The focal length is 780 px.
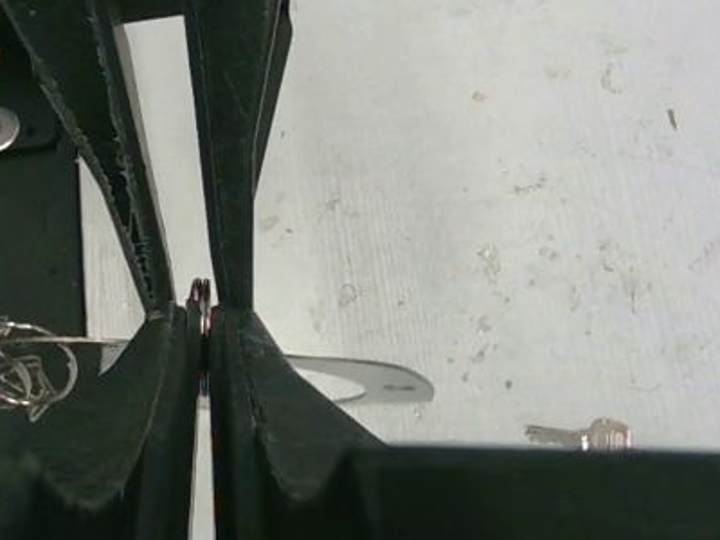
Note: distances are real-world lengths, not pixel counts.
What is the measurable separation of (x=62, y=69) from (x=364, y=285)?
0.324 m

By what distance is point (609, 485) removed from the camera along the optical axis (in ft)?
0.118

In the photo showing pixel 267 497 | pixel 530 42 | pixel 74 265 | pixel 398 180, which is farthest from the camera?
pixel 530 42

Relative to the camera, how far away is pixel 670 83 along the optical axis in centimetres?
48.9

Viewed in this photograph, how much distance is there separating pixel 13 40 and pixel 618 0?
37.0 centimetres

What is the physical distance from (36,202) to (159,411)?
37.7 centimetres

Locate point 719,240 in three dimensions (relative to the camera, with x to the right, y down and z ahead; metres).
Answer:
(0.193, -0.017, 0.467)

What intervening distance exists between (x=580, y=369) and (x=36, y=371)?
291mm

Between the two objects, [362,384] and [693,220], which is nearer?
[362,384]

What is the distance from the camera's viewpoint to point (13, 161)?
43.3 centimetres

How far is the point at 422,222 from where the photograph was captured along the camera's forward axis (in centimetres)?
45.3

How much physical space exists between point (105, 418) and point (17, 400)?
1.167 feet

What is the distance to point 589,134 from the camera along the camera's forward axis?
0.476 meters

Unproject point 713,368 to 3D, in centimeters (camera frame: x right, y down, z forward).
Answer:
(18.1, 5.0, 44.8)

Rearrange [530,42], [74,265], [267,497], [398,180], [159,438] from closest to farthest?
[267,497], [159,438], [74,265], [398,180], [530,42]

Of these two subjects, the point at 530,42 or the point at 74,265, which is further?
the point at 530,42

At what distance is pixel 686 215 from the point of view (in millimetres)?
469

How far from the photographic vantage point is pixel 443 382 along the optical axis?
0.432 metres

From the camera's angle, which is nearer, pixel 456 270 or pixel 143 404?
pixel 143 404

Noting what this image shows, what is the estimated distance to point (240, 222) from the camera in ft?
0.471

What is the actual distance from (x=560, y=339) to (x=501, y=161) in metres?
0.105

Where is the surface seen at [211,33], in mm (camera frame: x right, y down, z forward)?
(-25, -39, 126)

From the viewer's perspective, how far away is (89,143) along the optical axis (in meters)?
0.131
